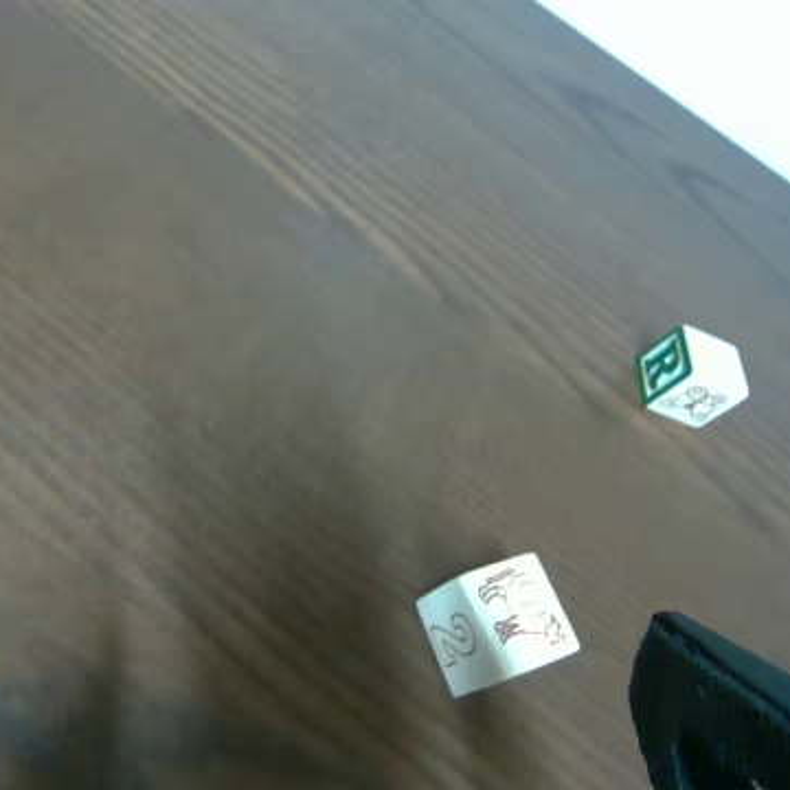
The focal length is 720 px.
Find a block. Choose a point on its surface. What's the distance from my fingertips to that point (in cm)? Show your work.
Where the fingertips would meet: at (295, 647), depth ≈ 9.5 cm
Block: at (694, 385), depth ≈ 30.4 cm
Ahead = object depth - fingertip depth = 30.4 - 9.5 = 20.9 cm
Right of the fingertips ≈ 16.9 cm
Down from the fingertips ≈ -3.8 cm
Straight-line distance = sqrt(ahead^2 + right^2 + down^2) = sqrt(20.9^2 + 16.9^2 + (-3.8)^2) = 27.1 cm
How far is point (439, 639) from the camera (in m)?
0.215
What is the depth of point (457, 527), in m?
0.246
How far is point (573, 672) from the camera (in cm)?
23.4
